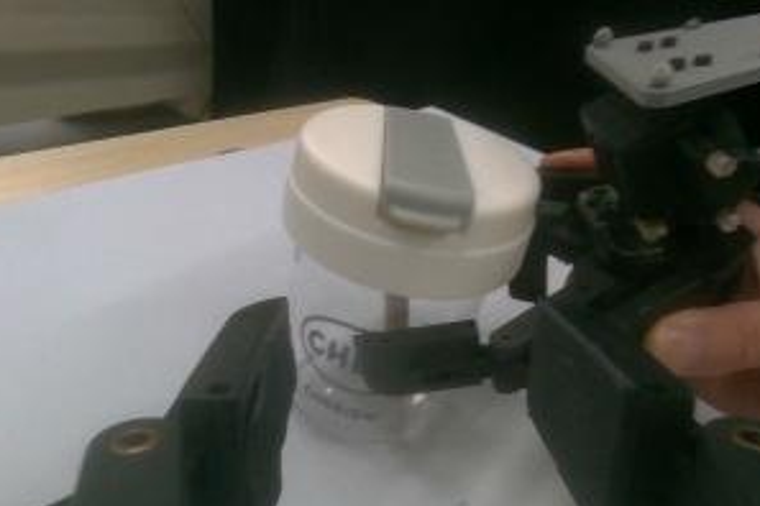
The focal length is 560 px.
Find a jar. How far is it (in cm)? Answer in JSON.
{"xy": [413, 187], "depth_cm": 14.9}
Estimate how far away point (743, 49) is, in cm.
15.1
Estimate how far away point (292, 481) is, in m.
0.21
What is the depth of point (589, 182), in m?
0.22
